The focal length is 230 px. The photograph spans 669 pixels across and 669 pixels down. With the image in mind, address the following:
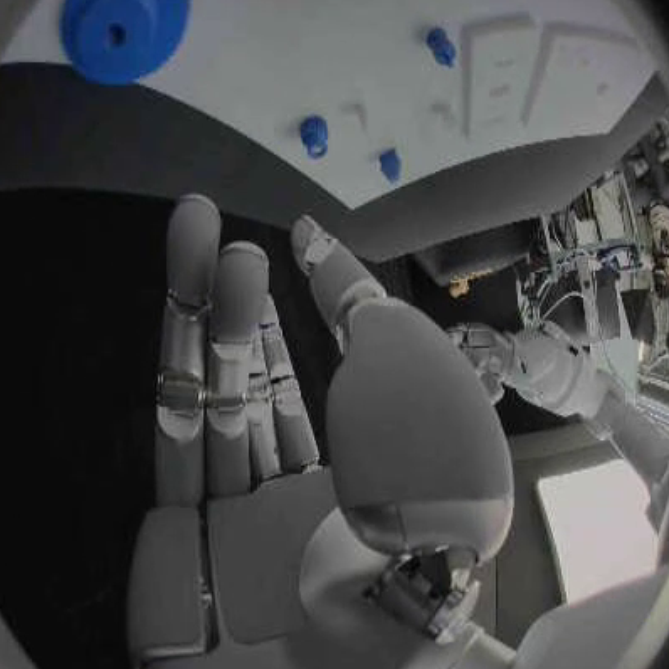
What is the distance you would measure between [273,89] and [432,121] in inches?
5.48

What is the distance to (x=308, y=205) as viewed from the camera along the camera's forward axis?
28.7cm

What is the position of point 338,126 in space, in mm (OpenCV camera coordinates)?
(5, -135, 156)

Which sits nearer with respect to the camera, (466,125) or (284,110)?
(284,110)

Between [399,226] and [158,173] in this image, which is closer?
[158,173]

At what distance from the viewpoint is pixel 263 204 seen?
0.829 ft

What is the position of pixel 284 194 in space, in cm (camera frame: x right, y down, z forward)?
(-5.7, -13.4, 24.6)

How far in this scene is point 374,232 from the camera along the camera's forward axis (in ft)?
1.47

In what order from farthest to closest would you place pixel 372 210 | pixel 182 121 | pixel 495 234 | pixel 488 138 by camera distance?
1. pixel 495 234
2. pixel 372 210
3. pixel 488 138
4. pixel 182 121

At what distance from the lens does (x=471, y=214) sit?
418 millimetres

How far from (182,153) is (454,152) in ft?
0.89

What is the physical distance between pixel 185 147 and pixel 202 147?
14 mm

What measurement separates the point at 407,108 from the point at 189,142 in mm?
173

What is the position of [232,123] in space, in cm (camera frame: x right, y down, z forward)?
(-7.0, -12.0, 12.3)

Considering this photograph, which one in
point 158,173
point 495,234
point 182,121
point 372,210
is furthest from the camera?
point 495,234

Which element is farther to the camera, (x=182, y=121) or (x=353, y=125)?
(x=353, y=125)

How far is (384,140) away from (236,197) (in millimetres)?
163

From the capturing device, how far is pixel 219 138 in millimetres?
139

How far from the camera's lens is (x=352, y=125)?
0.511 ft

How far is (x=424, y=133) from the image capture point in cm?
17.5

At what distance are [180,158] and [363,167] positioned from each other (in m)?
0.18

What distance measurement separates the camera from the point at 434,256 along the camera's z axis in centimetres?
124.1

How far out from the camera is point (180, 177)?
0.519ft
